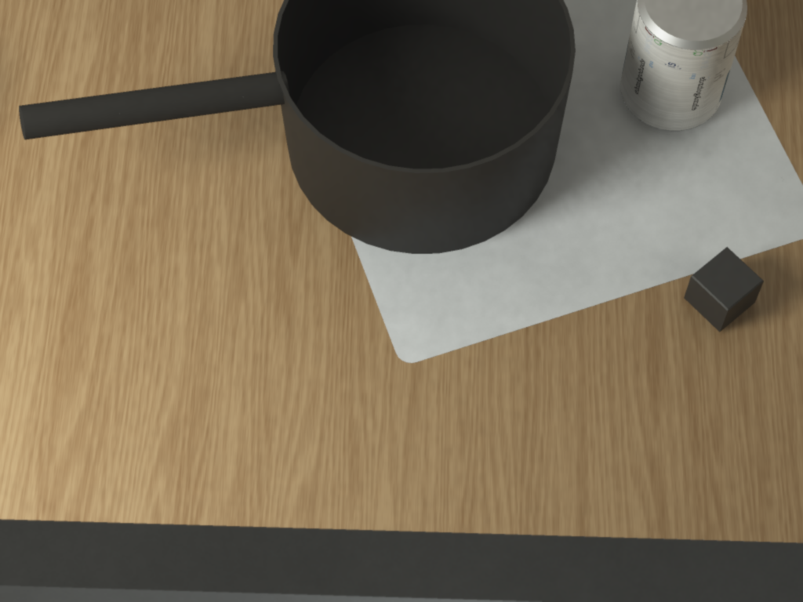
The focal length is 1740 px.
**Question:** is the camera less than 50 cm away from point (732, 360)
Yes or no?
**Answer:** no

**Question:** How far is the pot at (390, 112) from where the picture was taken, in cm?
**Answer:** approximately 125.5 cm

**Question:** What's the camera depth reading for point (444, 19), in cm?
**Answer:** approximately 128.1 cm

